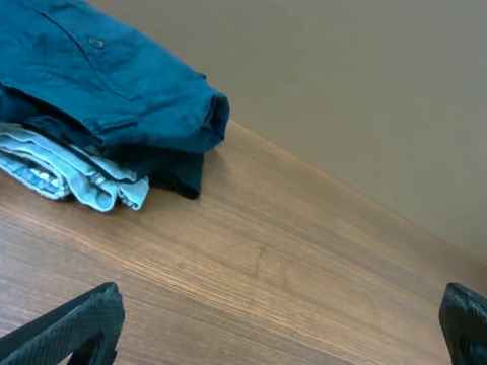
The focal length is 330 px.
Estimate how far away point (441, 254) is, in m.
0.671
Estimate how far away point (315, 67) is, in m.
0.541
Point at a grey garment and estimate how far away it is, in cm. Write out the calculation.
Location: (46, 166)
Endpoints: (39, 192), (58, 145)
Size in the image = √((58 − 39)² + (192 − 145)²) = 51 px
Actual size ≈ 4.2 cm
Distance = focal length × actual size ÷ size in the image = 330 × 4.2 ÷ 51 = 27.2 cm
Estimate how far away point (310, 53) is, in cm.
52.9
